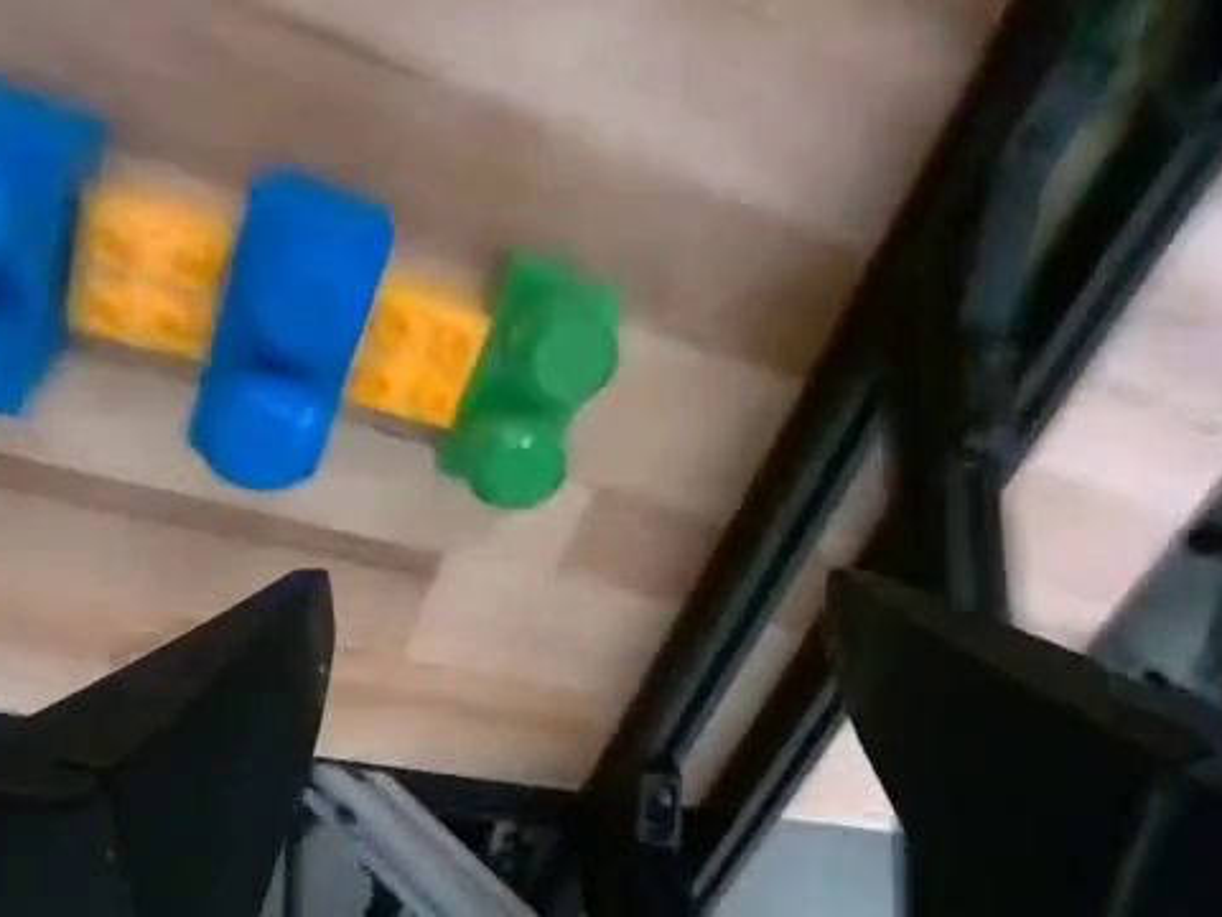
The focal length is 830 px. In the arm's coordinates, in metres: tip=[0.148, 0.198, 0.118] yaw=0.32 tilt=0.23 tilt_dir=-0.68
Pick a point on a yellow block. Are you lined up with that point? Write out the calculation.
Yellow block: at (431, 322)
Where the gripper would land: (500, 298)
Gap right in the image: about -0.018 m
Gap up in the image: about -0.003 m
Image right, in the arm's axes = (cos(yaw), sin(yaw)) = (cos(0.32), sin(0.32)) = (0.949, 0.315)
Image up, in the arm's axes = (-sin(yaw), cos(yaw)) = (-0.315, 0.949)
Move = gap right * image right + gap up * image up = -0.018 * (0.949, 0.315) + (-0.003) * (-0.315, 0.949) = (-0.016, -0.009) m
Goal = tip + move = (0.148, 0.198) + (-0.016, -0.009) = (0.132, 0.189) m
Distance to move = sqrt((-0.016)^2 + (-0.009)^2) = 0.018 m
Lined up (within 0.02 m)? 0.018 < 0.02, so yes
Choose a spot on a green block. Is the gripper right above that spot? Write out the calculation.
Green block: at (551, 357)
Where the gripper would land: (500, 298)
Gap right in the image: about 0.011 m
Gap up in the image: about -0.011 m
Image right, in the arm's axes = (cos(yaw), sin(yaw)) = (cos(0.32), sin(0.32)) = (0.949, 0.315)
Image up, in the arm's axes = (-sin(yaw), cos(yaw)) = (-0.315, 0.949)
Move = gap right * image right + gap up * image up = 0.011 * (0.949, 0.315) + (-0.011) * (-0.315, 0.949) = (0.014, -0.007) m
Goal = tip + move = (0.148, 0.198) + (0.014, -0.007) = (0.162, 0.191) m
Distance to move = sqrt(0.014^2 + (-0.007)^2) = 0.016 m
Lined up (within 0.02 m)? 0.016 < 0.02, so yes
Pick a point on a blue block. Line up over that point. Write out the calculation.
Blue block: at (319, 233)
Where the gripper would land: (500, 298)
Gap right in the image: about -0.039 m
Gap up in the image: about 0.026 m
Image right, in the arm's axes = (cos(yaw), sin(yaw)) = (cos(0.32), sin(0.32)) = (0.949, 0.315)
Image up, in the arm's axes = (-sin(yaw), cos(yaw)) = (-0.315, 0.949)
Move = gap right * image right + gap up * image up = -0.039 * (0.949, 0.315) + 0.026 * (-0.315, 0.949) = (-0.045, 0.012) m
Goal = tip + move = (0.148, 0.198) + (-0.045, 0.012) = (0.103, 0.210) m
Distance to move = sqrt((-0.045)^2 + 0.012^2) = 0.047 m
Already lined up (within 0.02 m)? 0.047 >= 0.02, so no
